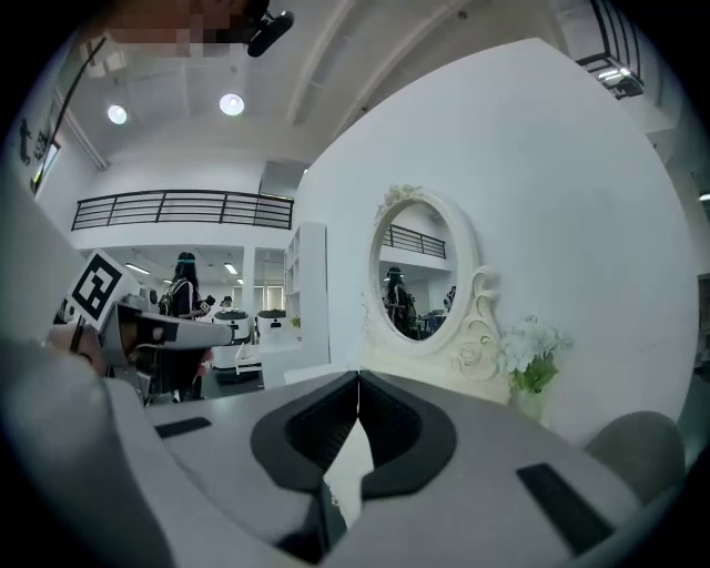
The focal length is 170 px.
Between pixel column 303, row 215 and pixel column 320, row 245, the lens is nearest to pixel column 320, row 245.
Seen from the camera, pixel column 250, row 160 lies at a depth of 3.27 metres.
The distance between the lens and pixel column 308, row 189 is 2.36 metres.
